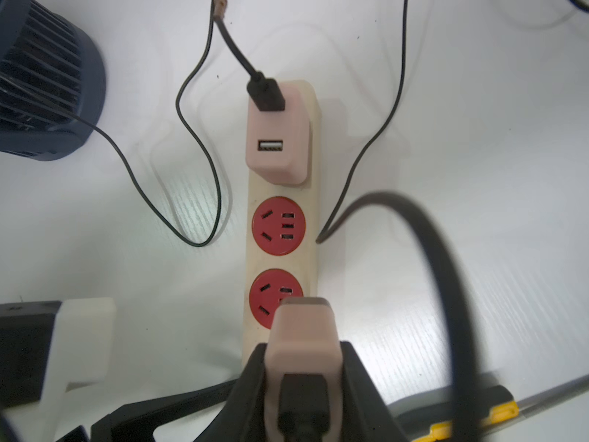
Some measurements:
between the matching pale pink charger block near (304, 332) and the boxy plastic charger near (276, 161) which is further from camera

boxy plastic charger

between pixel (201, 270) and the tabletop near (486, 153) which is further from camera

pixel (201, 270)

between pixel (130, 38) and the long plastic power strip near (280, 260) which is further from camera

pixel (130, 38)

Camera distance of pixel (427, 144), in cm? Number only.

18

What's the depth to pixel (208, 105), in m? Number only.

0.23

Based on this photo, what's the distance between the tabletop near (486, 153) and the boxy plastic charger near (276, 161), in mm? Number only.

153

